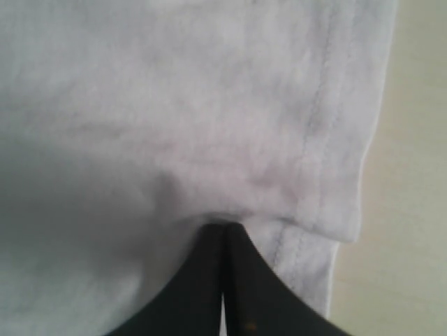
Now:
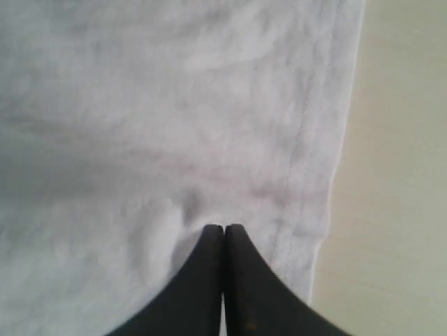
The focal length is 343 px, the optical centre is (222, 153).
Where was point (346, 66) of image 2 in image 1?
out of view
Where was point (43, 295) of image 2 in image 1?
out of view
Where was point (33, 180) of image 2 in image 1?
out of view
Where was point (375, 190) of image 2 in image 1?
[425, 173]
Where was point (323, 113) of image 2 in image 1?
[352, 65]
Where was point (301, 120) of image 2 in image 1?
[320, 76]
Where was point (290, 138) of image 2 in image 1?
[304, 103]
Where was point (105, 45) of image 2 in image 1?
out of view
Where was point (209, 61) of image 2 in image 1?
out of view
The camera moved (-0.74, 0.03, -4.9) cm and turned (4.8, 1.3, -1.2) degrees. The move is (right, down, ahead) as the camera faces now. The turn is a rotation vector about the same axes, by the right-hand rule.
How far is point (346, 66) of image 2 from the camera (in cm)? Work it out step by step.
Match in image 1: out of view, so can't triangulate
Depth: about 17.2 cm
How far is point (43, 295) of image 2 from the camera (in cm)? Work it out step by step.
Match in image 1: out of view, so can't triangulate
Depth: about 18.1 cm
